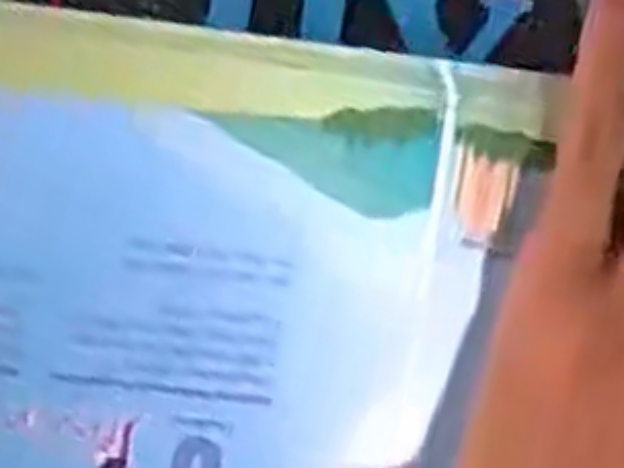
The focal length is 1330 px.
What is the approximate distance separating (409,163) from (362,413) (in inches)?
2.15

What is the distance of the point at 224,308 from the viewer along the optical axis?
28.0 cm

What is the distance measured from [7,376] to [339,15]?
128 mm

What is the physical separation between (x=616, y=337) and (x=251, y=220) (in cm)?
7.8

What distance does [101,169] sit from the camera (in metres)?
0.28

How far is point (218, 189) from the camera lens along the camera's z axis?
27.7 cm

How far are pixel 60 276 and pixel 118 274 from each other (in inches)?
0.47

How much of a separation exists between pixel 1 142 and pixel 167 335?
0.05 metres

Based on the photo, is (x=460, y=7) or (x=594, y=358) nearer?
(x=594, y=358)

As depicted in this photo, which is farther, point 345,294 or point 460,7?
point 460,7

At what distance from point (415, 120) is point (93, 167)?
68 mm

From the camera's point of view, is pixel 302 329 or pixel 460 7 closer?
pixel 302 329

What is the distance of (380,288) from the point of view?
28.4cm

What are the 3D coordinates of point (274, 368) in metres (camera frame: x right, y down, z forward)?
(-0.008, 0.029, 0.283)

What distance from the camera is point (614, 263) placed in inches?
10.74

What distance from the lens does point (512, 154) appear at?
0.29 meters

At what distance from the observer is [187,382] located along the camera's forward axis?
281 mm

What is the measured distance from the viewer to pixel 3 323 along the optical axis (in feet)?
0.91

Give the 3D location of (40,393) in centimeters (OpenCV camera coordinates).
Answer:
(-5.7, 3.3, 27.8)

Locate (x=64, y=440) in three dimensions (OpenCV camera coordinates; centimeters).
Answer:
(-5.2, 4.4, 27.9)

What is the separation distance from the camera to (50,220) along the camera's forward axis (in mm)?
276
